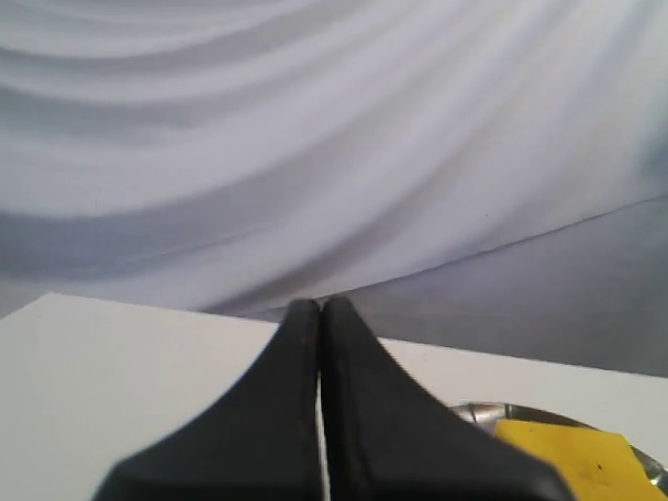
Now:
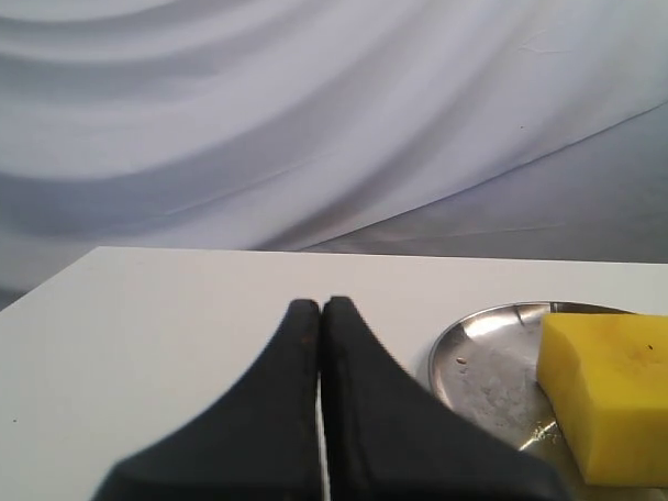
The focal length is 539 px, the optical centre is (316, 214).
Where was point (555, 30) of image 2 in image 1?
[523, 129]
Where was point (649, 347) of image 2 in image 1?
[599, 467]
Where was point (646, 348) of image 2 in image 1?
[596, 468]
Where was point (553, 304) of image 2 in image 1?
[507, 407]
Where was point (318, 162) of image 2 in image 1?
[287, 226]
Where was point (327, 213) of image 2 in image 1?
[291, 279]
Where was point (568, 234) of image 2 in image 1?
[524, 325]
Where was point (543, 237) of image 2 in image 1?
[499, 325]
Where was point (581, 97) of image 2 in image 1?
[544, 194]
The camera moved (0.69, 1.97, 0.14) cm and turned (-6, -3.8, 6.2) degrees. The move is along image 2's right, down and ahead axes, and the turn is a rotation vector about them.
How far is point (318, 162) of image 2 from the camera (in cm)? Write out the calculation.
Match in image 1: (287, 226)
Lens distortion: small
Corrected for the turn = (287, 226) rotated by (6, 3.8, -6.2) degrees = (321, 171)
Disparity in y = 171 - 162 = 9 px, too small to triangulate
Depth by eye ~ 117.1 cm
